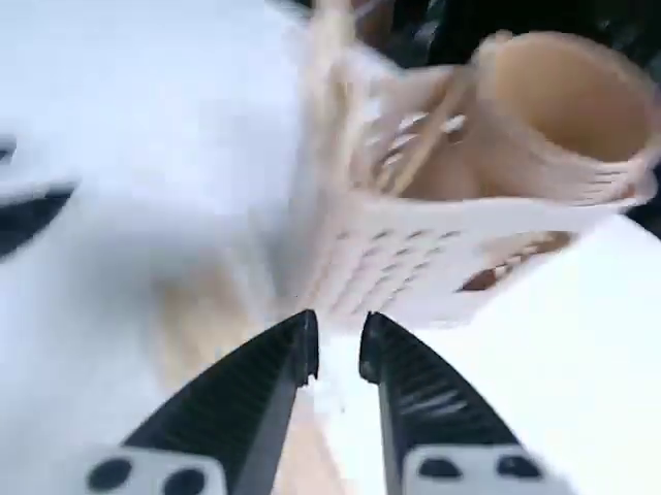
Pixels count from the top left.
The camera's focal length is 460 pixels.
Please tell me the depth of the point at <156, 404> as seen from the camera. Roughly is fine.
26 cm
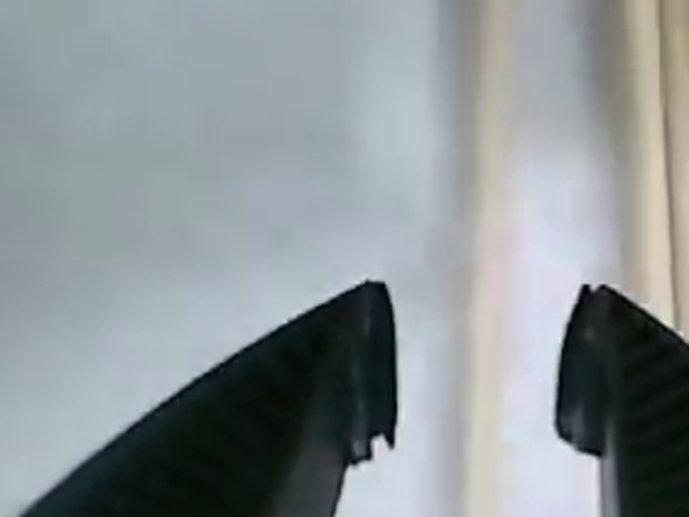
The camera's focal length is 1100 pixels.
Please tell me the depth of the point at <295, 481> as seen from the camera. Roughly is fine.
10 cm
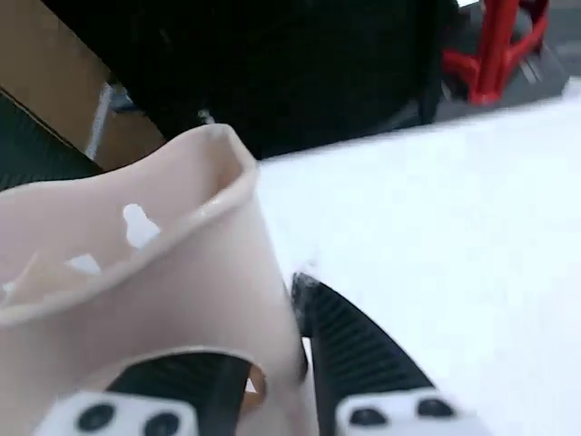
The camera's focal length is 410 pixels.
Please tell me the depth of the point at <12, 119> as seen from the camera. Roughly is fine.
87 cm
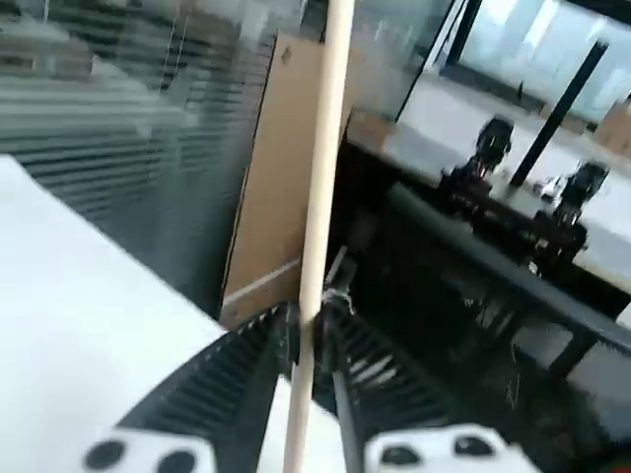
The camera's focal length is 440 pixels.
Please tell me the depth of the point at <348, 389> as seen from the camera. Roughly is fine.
9 cm
